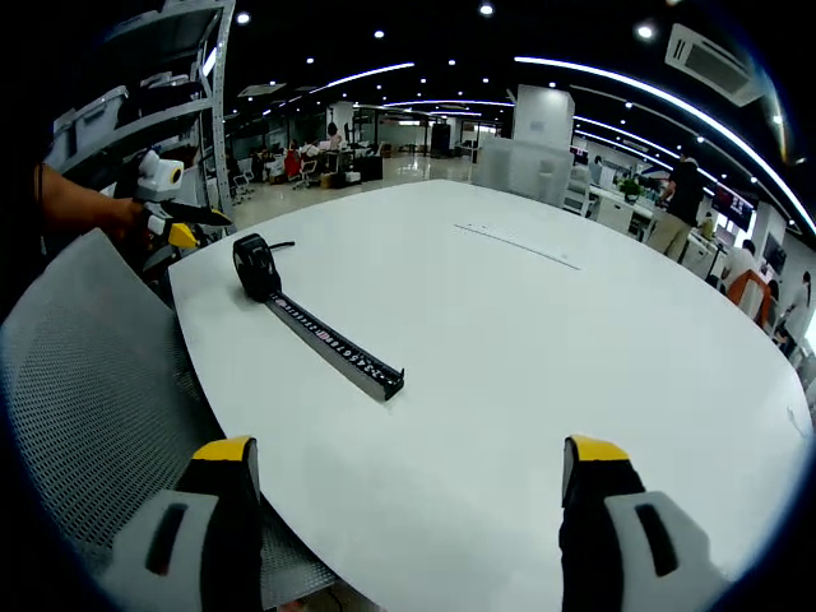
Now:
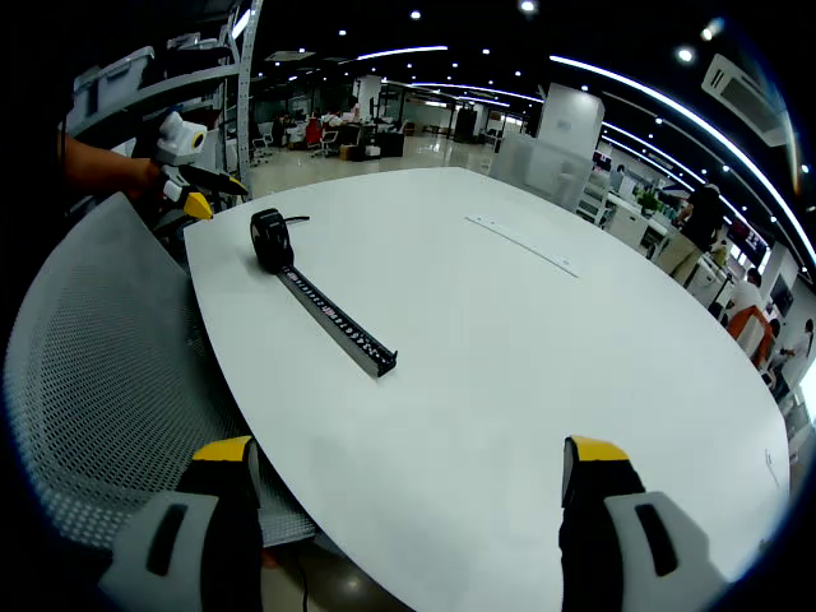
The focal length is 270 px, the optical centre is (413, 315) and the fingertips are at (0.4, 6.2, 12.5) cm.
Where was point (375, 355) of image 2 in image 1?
[379, 376]
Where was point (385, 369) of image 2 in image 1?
[393, 391]
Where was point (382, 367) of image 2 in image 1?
[389, 389]
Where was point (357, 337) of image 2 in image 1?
[357, 359]
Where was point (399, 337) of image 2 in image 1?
[401, 355]
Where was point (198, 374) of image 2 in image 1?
[188, 414]
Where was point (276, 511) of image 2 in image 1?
[289, 565]
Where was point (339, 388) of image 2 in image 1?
[343, 412]
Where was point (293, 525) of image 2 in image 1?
[309, 578]
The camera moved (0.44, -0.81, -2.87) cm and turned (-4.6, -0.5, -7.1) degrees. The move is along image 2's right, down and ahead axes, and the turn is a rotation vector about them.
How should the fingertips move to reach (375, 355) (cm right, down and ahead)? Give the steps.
Match in image 1: (379, 376)
Lens distortion: small
Corrected for the turn = (379, 376) rotated by (4.6, 0.5, 7.1) degrees = (376, 349)
Disparity in y = 349 - 355 = -6 px, too small to triangulate
Depth by eye: about 26.4 cm
Right of the camera = (x - centre x) * depth / focal length = (375 - 413) * 26.4 / 270 = -3.7 cm
Down from the camera = (y - centre y) * depth / focal length = (355 - 315) * 26.4 / 270 = 3.9 cm
Offset = (right, down, depth) - fingertips = (-3.7, 3.9, 26.4) - (0.4, 6.2, 12.5) = (-4.1, -2.3, 13.9) cm
Between the fingers? no
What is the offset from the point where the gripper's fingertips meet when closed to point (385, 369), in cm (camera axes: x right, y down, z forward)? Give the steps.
Match in image 1: (393, 391)
Lens distortion: small
Corrected for the turn = (393, 391) rotated by (4.6, 0.5, 7.1) degrees = (388, 365)
Disparity in y = 365 - 369 = -4 px, too small to triangulate
Depth by eye: about 26.2 cm
Right of the camera = (x - centre x) * depth / focal length = (385 - 413) * 26.2 / 270 = -2.7 cm
Down from the camera = (y - centre y) * depth / focal length = (369 - 315) * 26.2 / 270 = 5.2 cm
Offset = (right, down, depth) - fingertips = (-2.7, 5.2, 26.2) - (0.4, 6.2, 12.5) = (-3.1, -1.0, 13.7) cm
Between the fingers? no
